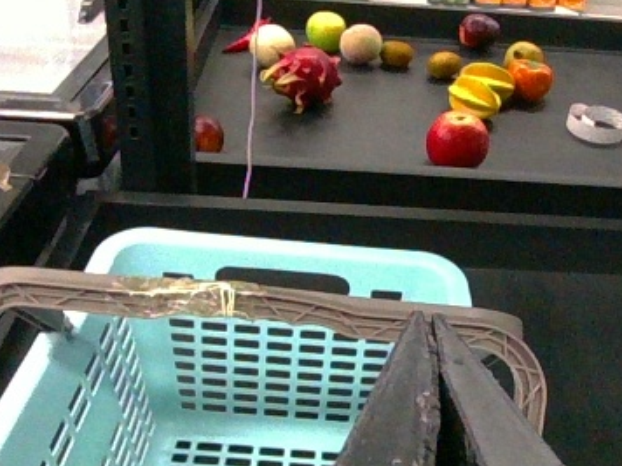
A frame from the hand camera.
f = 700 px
greater camera distance (the spot at (144, 177), the basket at (55, 438)) ... the spot at (144, 177)
greater camera distance (the spot at (294, 61), the spot at (612, 418)) ... the spot at (294, 61)
greater camera distance (the spot at (222, 445), the spot at (123, 61)) ... the spot at (123, 61)
